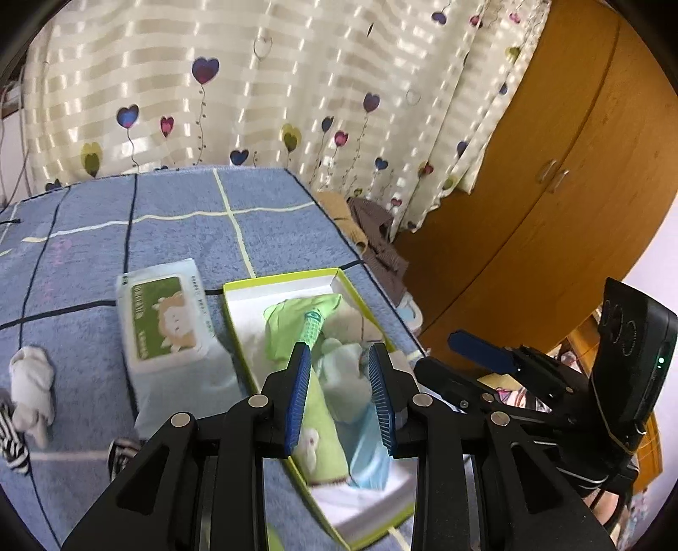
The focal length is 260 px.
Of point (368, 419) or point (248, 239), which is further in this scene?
point (248, 239)

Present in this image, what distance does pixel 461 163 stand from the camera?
78.3 cm

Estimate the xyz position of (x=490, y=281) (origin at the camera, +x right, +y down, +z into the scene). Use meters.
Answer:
(0.559, 0.018, 0.848)

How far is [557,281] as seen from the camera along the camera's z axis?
0.637 metres

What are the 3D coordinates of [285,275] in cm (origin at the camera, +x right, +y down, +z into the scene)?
(-6.1, 0.0, 29.5)

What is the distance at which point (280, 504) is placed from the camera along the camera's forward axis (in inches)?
6.00

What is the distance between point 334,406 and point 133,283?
0.213 meters

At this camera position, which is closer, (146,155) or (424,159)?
(146,155)

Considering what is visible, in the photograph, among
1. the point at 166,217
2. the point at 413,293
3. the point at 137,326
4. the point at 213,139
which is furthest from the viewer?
the point at 413,293

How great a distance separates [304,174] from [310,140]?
0.105 m

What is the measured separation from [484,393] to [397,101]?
79.1 cm

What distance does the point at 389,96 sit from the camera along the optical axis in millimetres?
627

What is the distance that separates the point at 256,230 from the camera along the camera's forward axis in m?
0.377

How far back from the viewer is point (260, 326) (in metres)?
0.271

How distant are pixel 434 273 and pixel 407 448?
3.417 feet

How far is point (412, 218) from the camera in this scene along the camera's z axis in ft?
3.152

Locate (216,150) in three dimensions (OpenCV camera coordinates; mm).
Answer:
(-282, -293, 510)

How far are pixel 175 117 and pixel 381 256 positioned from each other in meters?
0.691

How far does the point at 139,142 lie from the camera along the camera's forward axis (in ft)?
1.137

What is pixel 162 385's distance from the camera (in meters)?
0.136

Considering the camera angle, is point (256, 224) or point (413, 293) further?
point (413, 293)

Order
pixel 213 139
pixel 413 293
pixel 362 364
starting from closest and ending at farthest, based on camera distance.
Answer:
pixel 362 364
pixel 213 139
pixel 413 293

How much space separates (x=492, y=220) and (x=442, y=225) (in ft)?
0.706
